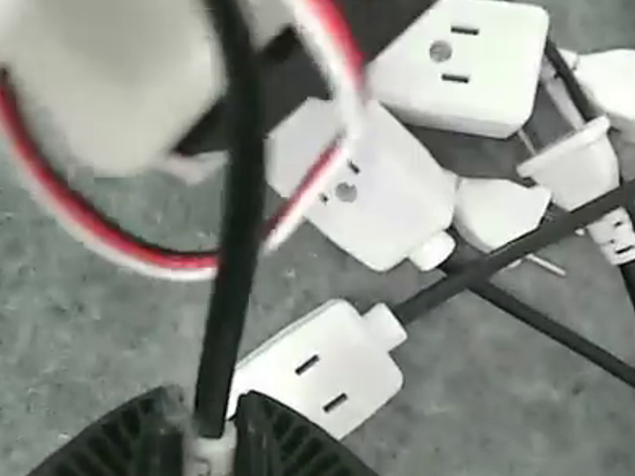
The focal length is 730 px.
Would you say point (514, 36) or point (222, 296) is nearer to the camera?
point (222, 296)

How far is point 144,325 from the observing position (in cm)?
19.8

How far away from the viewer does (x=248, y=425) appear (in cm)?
11.8

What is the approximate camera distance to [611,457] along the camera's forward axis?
22.1cm

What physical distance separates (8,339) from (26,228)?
3.1 cm

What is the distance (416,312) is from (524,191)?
0.141 ft

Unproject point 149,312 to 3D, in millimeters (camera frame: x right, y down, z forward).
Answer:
(-46, 20, 199)

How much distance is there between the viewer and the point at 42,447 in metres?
0.19

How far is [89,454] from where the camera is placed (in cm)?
10.3

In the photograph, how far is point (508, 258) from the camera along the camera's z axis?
0.658 ft

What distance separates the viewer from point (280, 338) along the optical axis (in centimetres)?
18.6

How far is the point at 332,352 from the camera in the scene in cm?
18.6

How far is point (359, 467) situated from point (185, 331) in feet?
0.34

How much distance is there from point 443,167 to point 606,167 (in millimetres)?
41

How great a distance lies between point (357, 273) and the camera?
20.8cm

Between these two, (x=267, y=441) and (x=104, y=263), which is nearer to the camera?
(x=267, y=441)

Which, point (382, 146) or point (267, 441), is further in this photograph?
point (382, 146)

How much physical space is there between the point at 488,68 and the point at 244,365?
0.10m

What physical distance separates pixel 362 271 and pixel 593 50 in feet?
0.30

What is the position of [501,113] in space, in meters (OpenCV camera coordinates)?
(0.045, -0.030, 0.189)

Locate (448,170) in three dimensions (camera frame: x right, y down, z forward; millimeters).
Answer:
(36, -19, 209)
